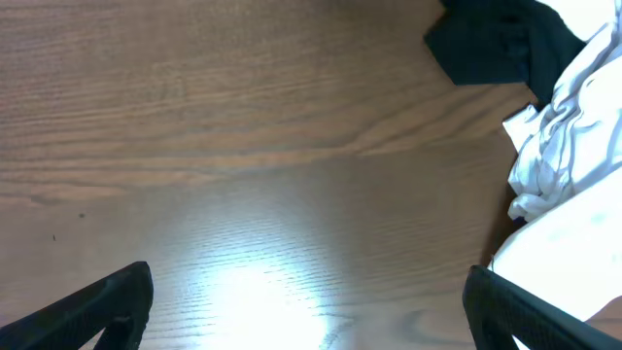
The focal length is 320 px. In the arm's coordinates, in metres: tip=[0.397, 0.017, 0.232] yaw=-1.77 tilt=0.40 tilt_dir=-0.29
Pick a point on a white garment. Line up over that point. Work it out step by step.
White garment: pixel (567, 137)
Where the gripper would land: (301, 198)
Error right in the picture ≈ 0.252 m
Error up in the picture ≈ 0.062 m
Picture right, in the arm's axes = (cos(yaw), sin(yaw)) = (cos(-1.77), sin(-1.77)) = (-0.198, -0.980)
Picture up, in the arm's axes = (-sin(yaw), cos(yaw)) = (0.980, -0.198)
Move = error right × picture right + error up × picture up = 0.252 × (-0.198, -0.980) + 0.062 × (0.980, -0.198) = (0.011, -0.259) m
New position = tip + move = (0.397, 0.017) + (0.011, -0.259) = (0.408, -0.242) m
Distance to move = √(0.011² + (-0.259)²) = 0.259 m
Lined up already (within 0.02 m)? 0.259 ≥ 0.02, so no
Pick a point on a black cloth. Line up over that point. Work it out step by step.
Black cloth: pixel (500, 42)
Where the gripper would land: (301, 198)
Error right in the picture ≈ 0.199 m
Error up in the picture ≈ 0.158 m
Picture right, in the arm's axes = (cos(yaw), sin(yaw)) = (cos(-1.77), sin(-1.77)) = (-0.198, -0.980)
Picture up, in the arm's axes = (-sin(yaw), cos(yaw)) = (0.980, -0.198)
Move = error right × picture right + error up × picture up = 0.199 × (-0.198, -0.980) + 0.158 × (0.980, -0.198) = (0.115, -0.226) m
New position = tip + move = (0.397, 0.017) + (0.115, -0.226) = (0.512, -0.209) m
Distance to move = √(0.115² + (-0.226)²) = 0.254 m
Lined up already (within 0.02 m)? 0.254 ≥ 0.02, so no
